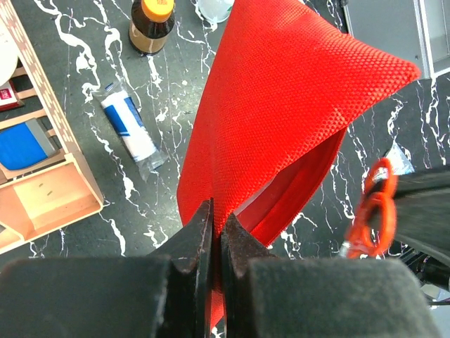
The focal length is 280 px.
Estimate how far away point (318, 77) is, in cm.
9.1
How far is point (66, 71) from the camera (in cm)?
31.7
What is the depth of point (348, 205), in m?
0.492
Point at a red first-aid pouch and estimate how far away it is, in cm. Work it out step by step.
Location: (291, 80)
Edge pixels: (217, 238), (333, 27)
Size in the image = sqrt((333 - 217)**2 + (238 - 27)**2) = 241 px
Real size ~ 9.1 cm
Distance from the camera = focal length * real size / size in the image = 280 * 9.1 / 241 = 10.6 cm
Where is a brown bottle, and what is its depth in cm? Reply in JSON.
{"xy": [152, 24], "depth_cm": 27.4}
